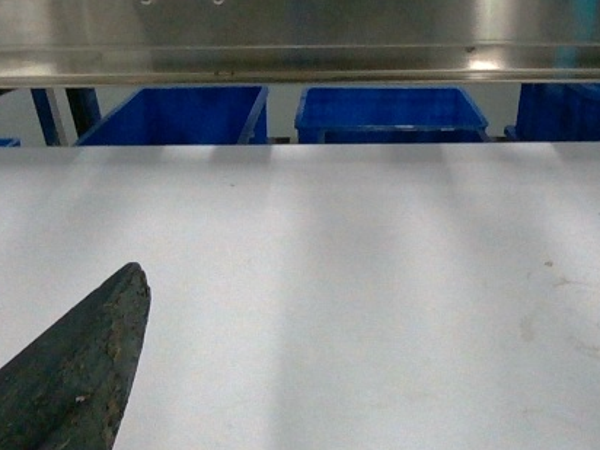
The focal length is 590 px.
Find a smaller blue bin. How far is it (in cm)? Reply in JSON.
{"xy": [428, 115], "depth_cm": 146.8}
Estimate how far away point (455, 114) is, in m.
1.447
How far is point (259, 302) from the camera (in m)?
0.388
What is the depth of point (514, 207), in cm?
47.9
